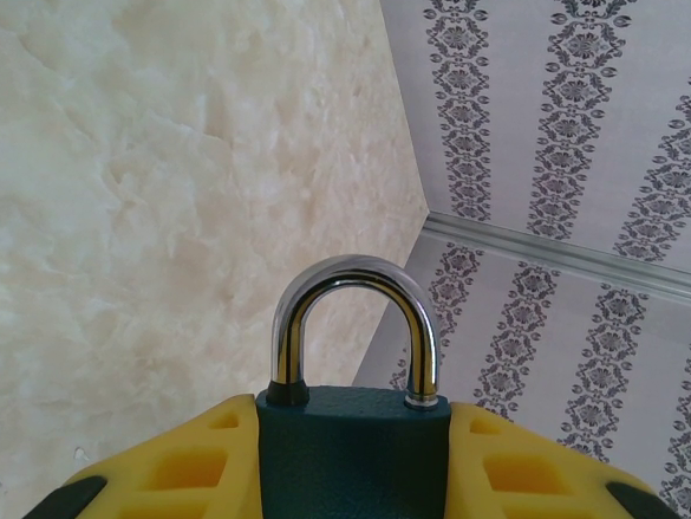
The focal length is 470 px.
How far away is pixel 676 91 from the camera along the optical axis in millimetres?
462

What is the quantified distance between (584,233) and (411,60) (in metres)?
0.396

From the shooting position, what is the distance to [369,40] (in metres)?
0.487

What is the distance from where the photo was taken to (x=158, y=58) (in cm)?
27.8

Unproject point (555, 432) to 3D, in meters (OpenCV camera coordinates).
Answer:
(0.311, 0.255, 0.679)

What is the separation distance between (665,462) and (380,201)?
0.528 metres

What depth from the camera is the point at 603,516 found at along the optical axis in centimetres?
5.6

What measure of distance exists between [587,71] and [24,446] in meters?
0.582

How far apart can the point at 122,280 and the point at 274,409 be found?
0.252 metres

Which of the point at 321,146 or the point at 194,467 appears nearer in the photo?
the point at 194,467

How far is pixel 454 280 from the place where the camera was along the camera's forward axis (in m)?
0.833

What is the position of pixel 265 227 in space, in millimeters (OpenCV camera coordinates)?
(-72, -29, 419)

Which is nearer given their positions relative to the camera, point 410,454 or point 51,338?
point 410,454

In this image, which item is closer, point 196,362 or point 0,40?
point 0,40

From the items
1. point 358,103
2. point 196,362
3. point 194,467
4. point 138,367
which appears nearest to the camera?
point 194,467

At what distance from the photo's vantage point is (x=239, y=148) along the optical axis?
0.361m

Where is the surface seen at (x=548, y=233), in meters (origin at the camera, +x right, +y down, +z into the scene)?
(0.341, -0.043, 0.773)

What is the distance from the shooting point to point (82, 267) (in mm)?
272

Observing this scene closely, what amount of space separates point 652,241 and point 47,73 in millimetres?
751

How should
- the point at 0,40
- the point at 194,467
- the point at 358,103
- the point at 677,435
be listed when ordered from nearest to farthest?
the point at 194,467, the point at 0,40, the point at 358,103, the point at 677,435

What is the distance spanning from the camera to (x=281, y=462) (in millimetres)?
68

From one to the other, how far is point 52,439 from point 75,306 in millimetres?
86

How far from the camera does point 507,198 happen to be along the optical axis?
2.431 feet
